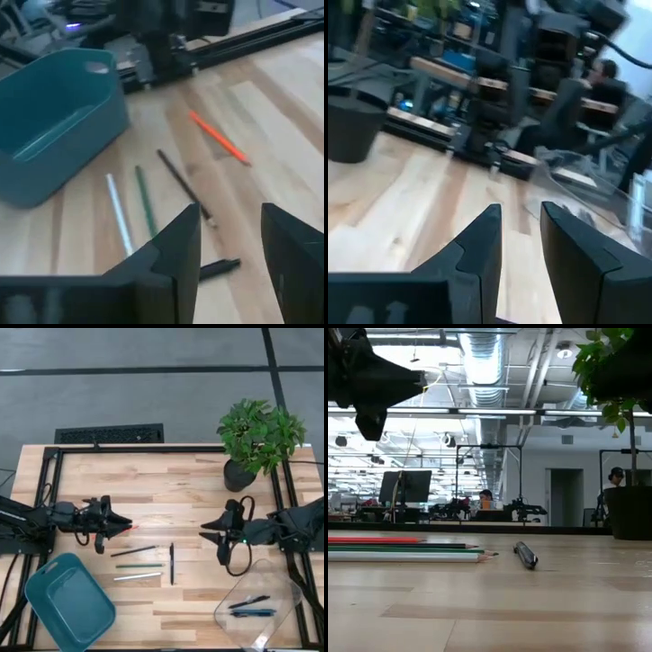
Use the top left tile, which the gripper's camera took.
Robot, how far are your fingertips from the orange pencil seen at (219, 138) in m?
0.339 m
